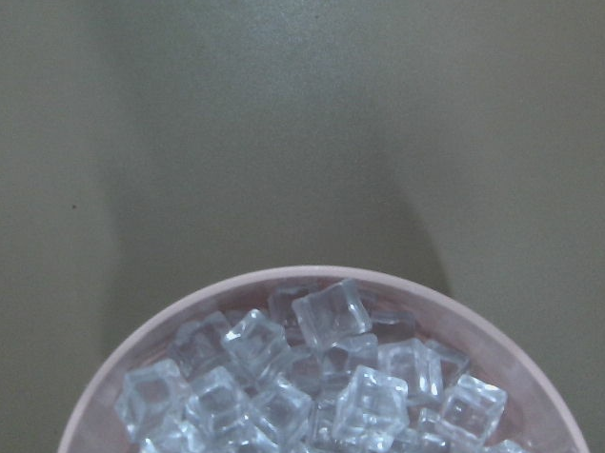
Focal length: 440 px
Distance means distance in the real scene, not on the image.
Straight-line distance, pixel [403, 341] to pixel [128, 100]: 0.20 meters.
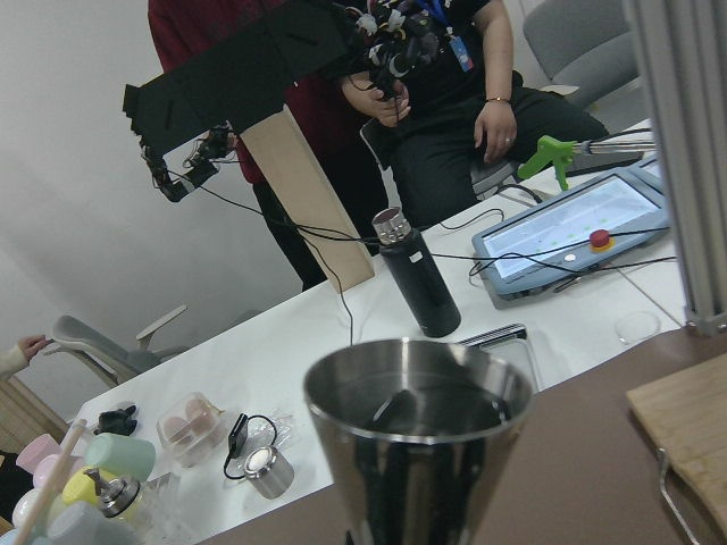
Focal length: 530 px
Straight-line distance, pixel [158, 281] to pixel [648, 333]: 2.25 meters.
